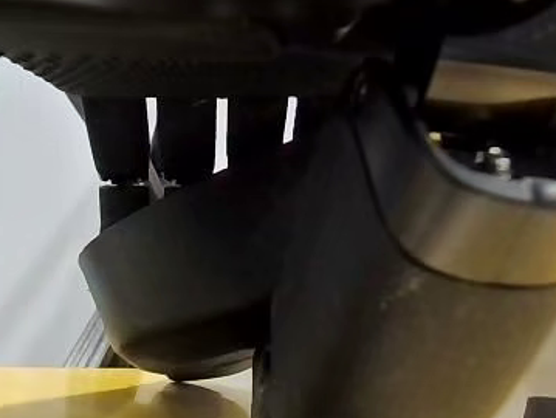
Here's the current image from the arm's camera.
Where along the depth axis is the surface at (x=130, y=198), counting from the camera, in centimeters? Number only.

13.2

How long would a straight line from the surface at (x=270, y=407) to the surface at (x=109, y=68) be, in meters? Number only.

0.062

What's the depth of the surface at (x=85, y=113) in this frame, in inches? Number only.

4.6

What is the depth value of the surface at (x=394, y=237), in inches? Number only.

2.3

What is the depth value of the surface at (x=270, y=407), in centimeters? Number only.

8.0

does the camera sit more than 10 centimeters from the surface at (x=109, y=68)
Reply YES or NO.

NO

